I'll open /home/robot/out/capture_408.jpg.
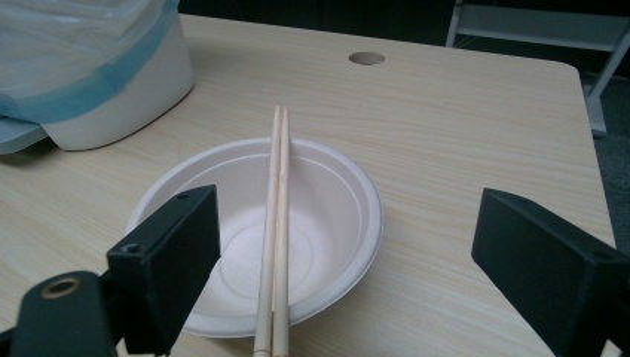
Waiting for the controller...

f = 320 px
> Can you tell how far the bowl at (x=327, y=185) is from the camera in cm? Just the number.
20.6
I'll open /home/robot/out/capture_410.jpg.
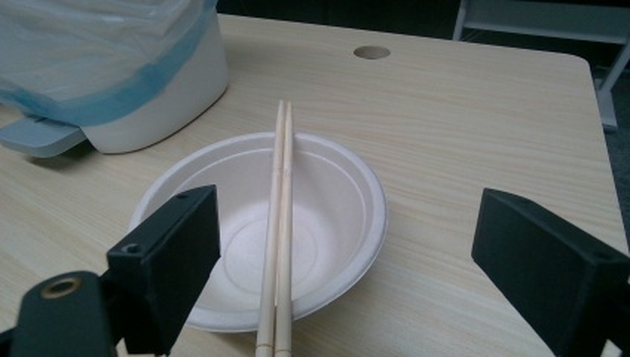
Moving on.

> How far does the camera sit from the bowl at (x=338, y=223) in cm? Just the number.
20.6
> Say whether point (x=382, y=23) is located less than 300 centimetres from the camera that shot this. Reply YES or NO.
YES.
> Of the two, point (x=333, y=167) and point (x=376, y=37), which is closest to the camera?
point (x=333, y=167)
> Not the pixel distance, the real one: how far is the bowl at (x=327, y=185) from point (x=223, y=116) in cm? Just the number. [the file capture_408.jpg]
17.6
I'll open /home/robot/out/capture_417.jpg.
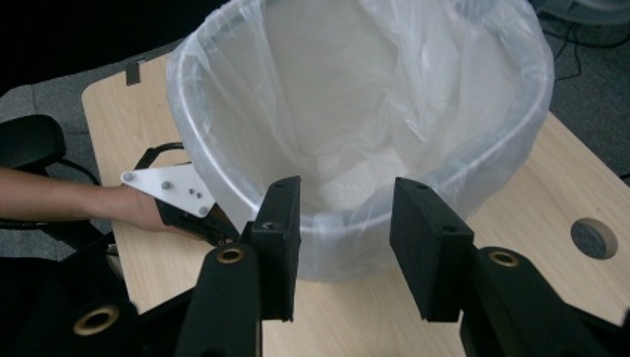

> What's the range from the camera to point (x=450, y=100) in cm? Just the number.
26.4
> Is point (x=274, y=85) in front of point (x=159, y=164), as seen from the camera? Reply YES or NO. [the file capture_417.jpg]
YES.
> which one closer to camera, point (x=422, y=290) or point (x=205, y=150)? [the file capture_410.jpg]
point (x=422, y=290)
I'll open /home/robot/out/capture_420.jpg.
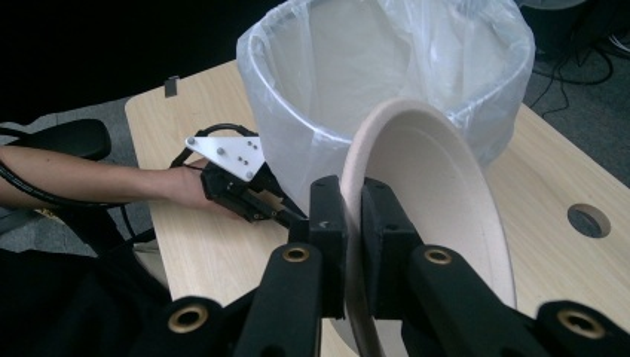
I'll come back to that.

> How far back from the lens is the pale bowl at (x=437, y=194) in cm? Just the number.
18.8
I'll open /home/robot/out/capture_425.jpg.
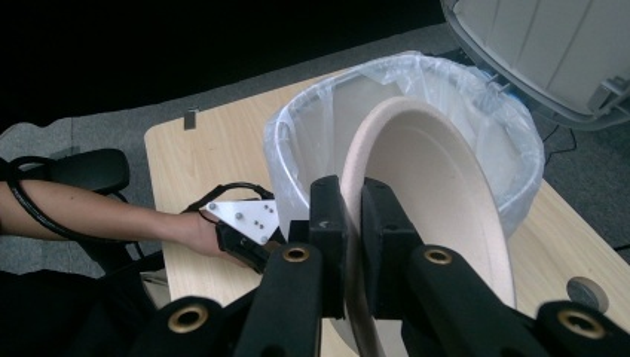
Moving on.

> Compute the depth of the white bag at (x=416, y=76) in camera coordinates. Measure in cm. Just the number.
32.6
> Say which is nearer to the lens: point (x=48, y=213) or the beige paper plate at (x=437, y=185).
beige paper plate at (x=437, y=185)
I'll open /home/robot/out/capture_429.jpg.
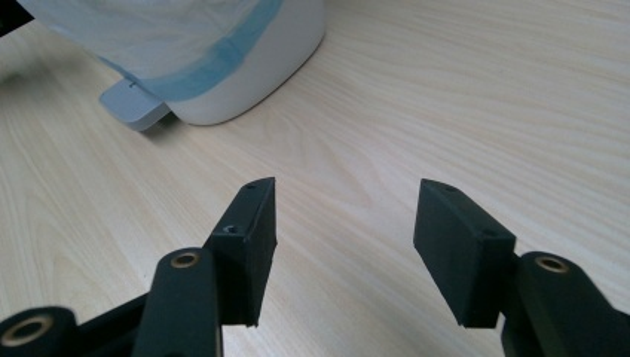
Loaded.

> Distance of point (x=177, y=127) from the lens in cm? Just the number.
28.0
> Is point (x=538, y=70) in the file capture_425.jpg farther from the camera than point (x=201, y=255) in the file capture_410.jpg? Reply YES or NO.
YES.
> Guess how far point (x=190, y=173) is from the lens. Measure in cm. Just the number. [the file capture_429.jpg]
24.7
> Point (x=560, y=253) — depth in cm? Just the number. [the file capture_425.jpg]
45.6
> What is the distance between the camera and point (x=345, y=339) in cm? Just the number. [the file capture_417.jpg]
34.5
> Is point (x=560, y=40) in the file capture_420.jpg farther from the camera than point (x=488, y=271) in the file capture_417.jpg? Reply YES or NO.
YES.
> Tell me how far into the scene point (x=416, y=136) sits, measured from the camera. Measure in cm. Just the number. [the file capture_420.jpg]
18.0
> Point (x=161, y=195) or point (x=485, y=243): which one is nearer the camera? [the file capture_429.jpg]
point (x=485, y=243)
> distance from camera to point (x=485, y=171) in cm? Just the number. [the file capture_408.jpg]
25.3
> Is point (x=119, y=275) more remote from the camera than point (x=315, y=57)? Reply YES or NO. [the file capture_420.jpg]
YES.
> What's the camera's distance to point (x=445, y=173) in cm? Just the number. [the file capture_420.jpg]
18.8
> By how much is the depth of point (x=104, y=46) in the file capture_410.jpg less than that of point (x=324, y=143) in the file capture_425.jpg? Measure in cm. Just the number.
12.8
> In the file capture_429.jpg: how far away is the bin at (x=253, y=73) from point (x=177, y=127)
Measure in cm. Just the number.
8.7
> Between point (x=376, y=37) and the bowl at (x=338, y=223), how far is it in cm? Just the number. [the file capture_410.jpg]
36.9
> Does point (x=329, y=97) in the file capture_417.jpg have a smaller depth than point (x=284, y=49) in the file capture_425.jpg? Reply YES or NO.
YES.
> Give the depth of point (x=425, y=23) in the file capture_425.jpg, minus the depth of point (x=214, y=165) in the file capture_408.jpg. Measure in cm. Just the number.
147.9
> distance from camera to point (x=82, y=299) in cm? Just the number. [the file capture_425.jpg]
45.3
